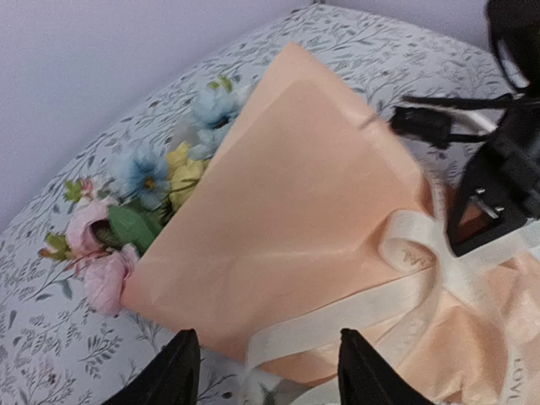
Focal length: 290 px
### tcp to the cream ribbon located at column 413, row 295 along the approach axis, how far
Report lengths in cm. Number only.
7.6

### gripper to the cream ribbon located at column 413, row 295: go left or go right?
right

